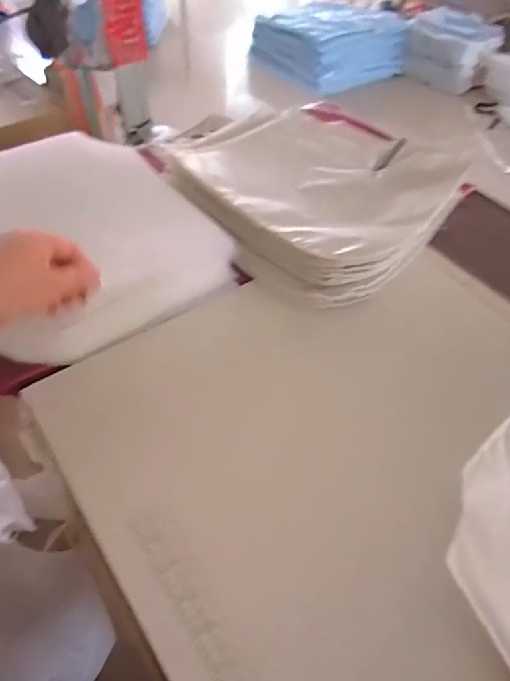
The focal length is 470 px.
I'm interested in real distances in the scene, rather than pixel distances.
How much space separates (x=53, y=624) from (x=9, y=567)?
11.2 centimetres

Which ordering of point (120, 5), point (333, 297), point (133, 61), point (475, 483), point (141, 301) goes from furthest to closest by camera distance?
1. point (133, 61)
2. point (120, 5)
3. point (333, 297)
4. point (141, 301)
5. point (475, 483)

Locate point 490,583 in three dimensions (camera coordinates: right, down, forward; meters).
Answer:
(0.169, 0.175, 0.335)

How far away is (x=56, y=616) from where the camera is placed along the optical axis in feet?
2.212

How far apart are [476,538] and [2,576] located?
2.020ft

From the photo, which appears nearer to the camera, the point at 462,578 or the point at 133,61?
the point at 462,578

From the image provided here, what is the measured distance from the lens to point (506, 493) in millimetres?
380

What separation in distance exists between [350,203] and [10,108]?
1.382 m

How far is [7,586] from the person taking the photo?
64.5cm

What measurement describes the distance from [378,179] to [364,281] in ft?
0.452

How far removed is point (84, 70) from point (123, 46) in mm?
169

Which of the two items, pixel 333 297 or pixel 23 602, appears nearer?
pixel 333 297

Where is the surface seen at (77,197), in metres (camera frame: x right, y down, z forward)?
(-0.216, -0.174, 0.567)

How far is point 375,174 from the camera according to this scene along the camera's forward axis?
1.876 feet

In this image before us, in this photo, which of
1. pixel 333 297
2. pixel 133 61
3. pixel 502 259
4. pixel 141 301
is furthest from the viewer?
pixel 133 61

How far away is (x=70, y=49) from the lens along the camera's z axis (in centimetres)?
171.8

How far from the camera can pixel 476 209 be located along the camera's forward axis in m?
0.668

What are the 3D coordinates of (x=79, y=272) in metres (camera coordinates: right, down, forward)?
(-0.148, -0.058, 0.393)

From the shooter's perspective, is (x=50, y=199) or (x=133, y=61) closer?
(x=50, y=199)

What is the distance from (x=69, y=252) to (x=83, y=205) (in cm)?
20.5

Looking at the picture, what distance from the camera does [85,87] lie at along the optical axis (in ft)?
5.042

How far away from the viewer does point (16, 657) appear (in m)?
0.648

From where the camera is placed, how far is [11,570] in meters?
0.647
